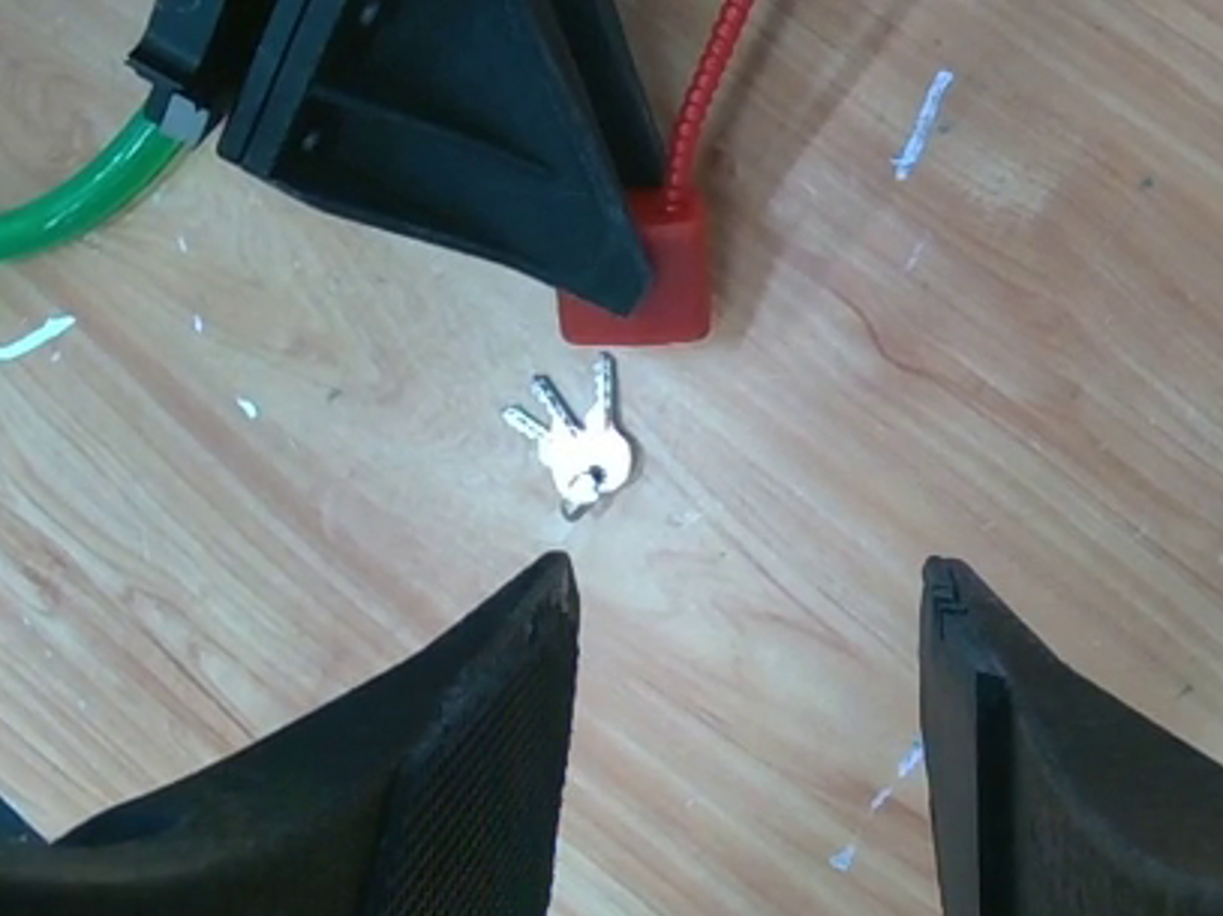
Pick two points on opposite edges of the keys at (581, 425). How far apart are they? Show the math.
Real span: about 3.2 cm
Edges: (552, 378), (621, 488)
Apparent span = sqrt((621 - 552)^2 + (488 - 378)^2) = 130 px
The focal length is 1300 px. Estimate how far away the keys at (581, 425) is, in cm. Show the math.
Depth = focal length * real span / apparent span = 1300 * 3.2 / 130 = 32.0 cm
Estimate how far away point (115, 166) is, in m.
0.33
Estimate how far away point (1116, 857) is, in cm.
6.3
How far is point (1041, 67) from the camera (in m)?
0.28
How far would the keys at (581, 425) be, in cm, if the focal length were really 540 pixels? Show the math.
Depth = focal length * real span / apparent span = 540 * 3.2 / 130 = 13.3 cm
